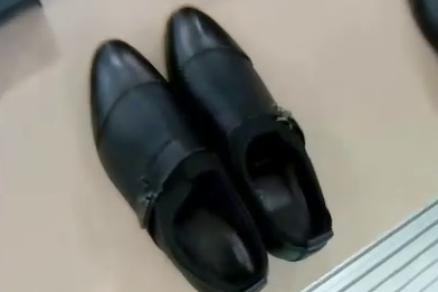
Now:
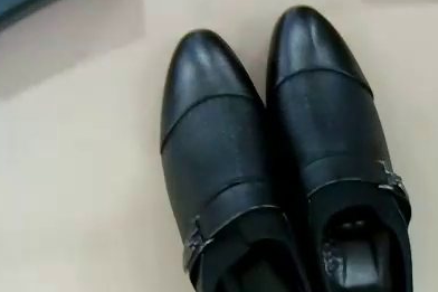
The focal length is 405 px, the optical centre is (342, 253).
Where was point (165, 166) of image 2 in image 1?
[104, 152]
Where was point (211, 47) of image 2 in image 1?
[121, 51]
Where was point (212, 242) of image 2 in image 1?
[163, 190]
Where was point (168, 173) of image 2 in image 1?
[107, 157]
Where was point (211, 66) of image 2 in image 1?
[125, 66]
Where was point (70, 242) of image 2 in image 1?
[31, 245]
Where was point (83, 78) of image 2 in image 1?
[13, 104]
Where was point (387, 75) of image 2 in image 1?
[258, 47]
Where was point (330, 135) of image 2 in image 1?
[229, 93]
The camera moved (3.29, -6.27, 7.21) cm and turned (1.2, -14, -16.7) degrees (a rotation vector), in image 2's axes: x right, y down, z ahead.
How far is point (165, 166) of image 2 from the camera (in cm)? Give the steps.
Match in image 1: (104, 152)
Lens distortion: too large to triangulate
Depth ≈ 27.5 cm
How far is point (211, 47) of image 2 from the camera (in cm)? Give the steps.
Match in image 1: (121, 51)
Lens distortion: too large to triangulate
Depth ≈ 25.9 cm
